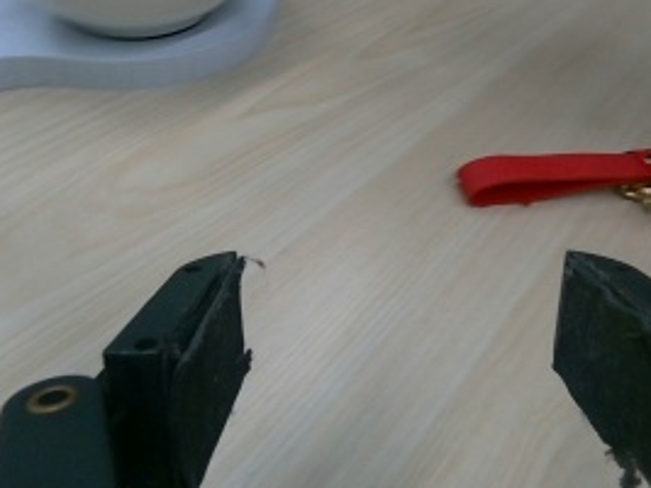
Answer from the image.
estimated depth of the red strap seen at 552,176 (cm):
22.5
viewer distance to the point at 140,337 (cm):
7.2
camera depth of the point at 452,106 (cm):
27.8
closest to lens, the point at 562,140 or the point at 130,154:
point at 130,154
distance camera to the point at 91,308 (cm):
17.9
depth reading for the point at 8,430 (cm):
6.3
camera depth of the point at 128,8 (cm):
23.3
